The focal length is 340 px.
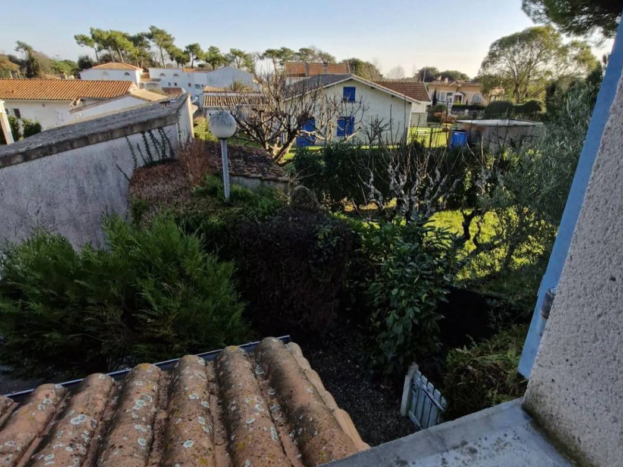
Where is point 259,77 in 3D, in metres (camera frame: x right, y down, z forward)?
(-2.06, -6.17, 13.48)

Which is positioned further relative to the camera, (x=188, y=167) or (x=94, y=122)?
(x=94, y=122)

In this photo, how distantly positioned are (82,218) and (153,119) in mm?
2568

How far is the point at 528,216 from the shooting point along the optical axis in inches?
180

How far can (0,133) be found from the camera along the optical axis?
25.2m

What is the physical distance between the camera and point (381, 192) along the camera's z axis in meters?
11.2

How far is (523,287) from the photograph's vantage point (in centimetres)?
432

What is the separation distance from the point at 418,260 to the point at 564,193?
186 centimetres

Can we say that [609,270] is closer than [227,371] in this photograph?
Yes

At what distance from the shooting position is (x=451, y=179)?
1094cm

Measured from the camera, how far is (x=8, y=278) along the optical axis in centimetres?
337

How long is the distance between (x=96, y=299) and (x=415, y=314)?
3114mm

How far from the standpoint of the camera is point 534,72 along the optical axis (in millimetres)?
40662

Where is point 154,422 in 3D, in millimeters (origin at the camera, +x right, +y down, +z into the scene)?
(-800, 965, 1748)

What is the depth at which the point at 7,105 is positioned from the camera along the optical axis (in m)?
33.0

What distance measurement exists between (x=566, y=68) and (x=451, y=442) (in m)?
48.2

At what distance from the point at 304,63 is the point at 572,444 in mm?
30321

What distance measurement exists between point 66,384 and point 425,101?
111 ft

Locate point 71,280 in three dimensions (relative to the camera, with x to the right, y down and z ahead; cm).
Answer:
(-220, 43, 314)

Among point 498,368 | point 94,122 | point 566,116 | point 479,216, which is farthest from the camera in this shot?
point 94,122

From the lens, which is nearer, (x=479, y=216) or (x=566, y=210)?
(x=566, y=210)

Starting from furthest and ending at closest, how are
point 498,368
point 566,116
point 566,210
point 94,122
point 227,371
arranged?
1. point 94,122
2. point 566,116
3. point 498,368
4. point 227,371
5. point 566,210

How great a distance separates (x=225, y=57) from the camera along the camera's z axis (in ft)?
259
